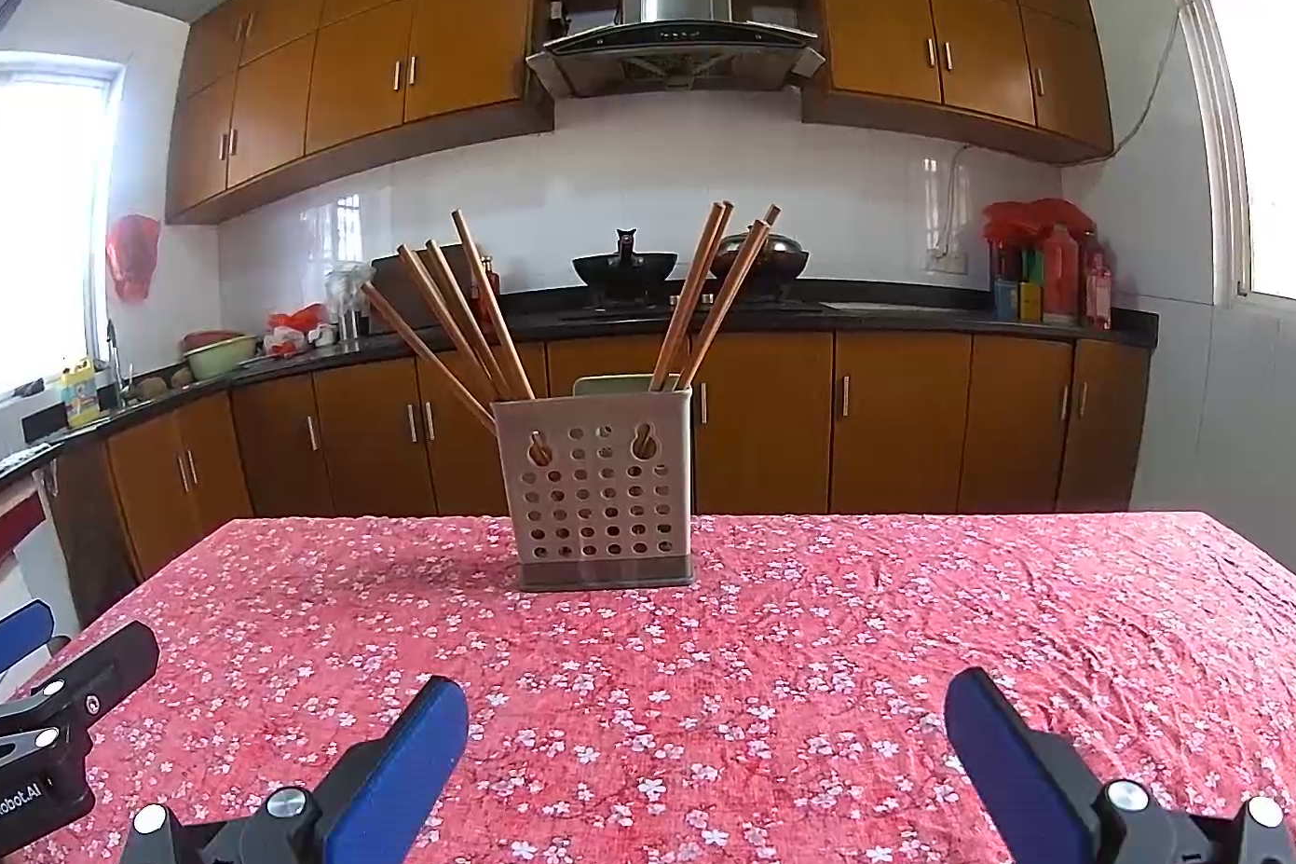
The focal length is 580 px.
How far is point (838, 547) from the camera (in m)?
0.475
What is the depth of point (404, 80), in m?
1.241
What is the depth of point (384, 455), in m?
1.493
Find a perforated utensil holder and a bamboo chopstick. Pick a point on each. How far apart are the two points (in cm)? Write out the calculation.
Perforated utensil holder: at (593, 468), depth ≈ 37.9 cm
Bamboo chopstick: at (514, 371), depth ≈ 34.6 cm
Gap across the image ≈ 7.6 cm
Depth gap = 37.9 - 34.6 = 3.3 cm
Total distance = √(gap across the image² + depth gap²) = √(7.6² + 3.3²) = 8.3 cm
